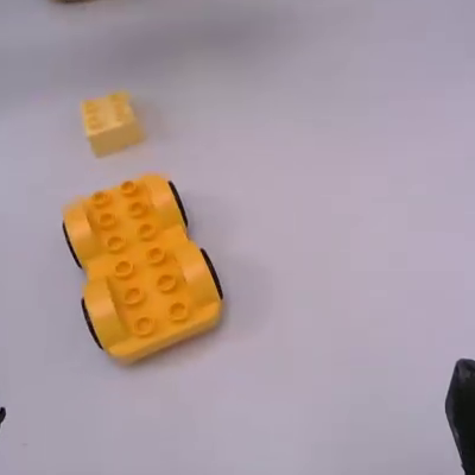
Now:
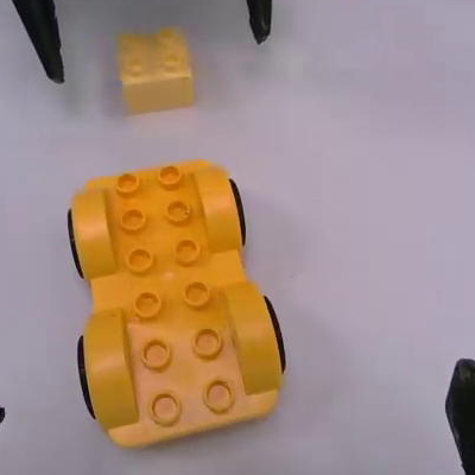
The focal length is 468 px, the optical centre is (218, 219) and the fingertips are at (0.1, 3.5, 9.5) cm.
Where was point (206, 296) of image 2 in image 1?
[162, 255]
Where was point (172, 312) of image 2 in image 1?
[141, 270]
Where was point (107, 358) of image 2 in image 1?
[101, 305]
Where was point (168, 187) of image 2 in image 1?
[127, 194]
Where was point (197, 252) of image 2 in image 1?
[153, 230]
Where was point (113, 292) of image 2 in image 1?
[99, 267]
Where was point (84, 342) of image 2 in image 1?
[85, 300]
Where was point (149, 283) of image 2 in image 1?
[123, 255]
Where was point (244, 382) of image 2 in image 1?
[193, 301]
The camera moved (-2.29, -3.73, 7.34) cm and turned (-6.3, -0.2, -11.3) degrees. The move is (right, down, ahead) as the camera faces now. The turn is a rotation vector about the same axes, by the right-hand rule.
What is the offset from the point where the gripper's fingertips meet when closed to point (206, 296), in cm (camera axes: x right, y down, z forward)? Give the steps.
Same point in image 1: (162, 255)
Lens distortion: small
Without the rotation = (162, 255) rotated by (6.3, 0.2, 11.3) degrees = (163, 192)
Disparity in y = 192 − 296 = -104 px
Pixels from centre = 192 − 219 = -27 px
Depth = (focal length × move down − pixels from centre × move ahead) ÷ disparity = (468 × (-3.73) − (-27) × 7.34) ÷ (-104) = (-1745.64 − (-198.18)) ÷ (-104) = -1547.46 ÷ (-104) = 14.9 cm
Right of the camera = (x − centre x) × depth ÷ focal length = (206 − 218) × 14.9 ÷ 468 = -0.4 cm
Down from the camera = (y − centre y) × depth ÷ focal length = (296 − 219) × 14.9 ÷ 468 = 2.5 cm
Offset = (right, down, depth) − fingertips = (-0.4, 2.5, 14.9) − (0.1, 3.5, 9.5) = (-0.5, -1.0, 5.4) cm
Between the fingers? no
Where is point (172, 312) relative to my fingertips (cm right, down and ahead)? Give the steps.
Same point in image 1: (141, 270)
Lens distortion: small
Without the rotation = (141, 270) rotated by (6.3, 0.2, 11.3) degrees = (140, 203)
Disparity in y = 203 − 312 = -109 px
Pixels from centre = 203 − 219 = -16 px
Depth = (focal length × move down − pixels from centre × move ahead) ÷ disparity = (468 × (-3.73) − (-16) × 7.34) ÷ (-109) = (-1745.64 − (-117.44)) ÷ (-109) = -1628.2 ÷ (-109) = 14.9 cm
Right of the camera = (x − centre x) × depth ÷ focal length = (172 − 218) × 14.9 ÷ 468 = -1.5 cm
Down from the camera = (y − centre y) × depth ÷ focal length = (312 − 219) × 14.9 ÷ 468 = 3.0 cm
Offset = (right, down, depth) − fingertips = (-1.5, 3.0, 14.9) − (0.1, 3.5, 9.5) = (-1.6, -0.5, 5.4) cm
Between the fingers? no
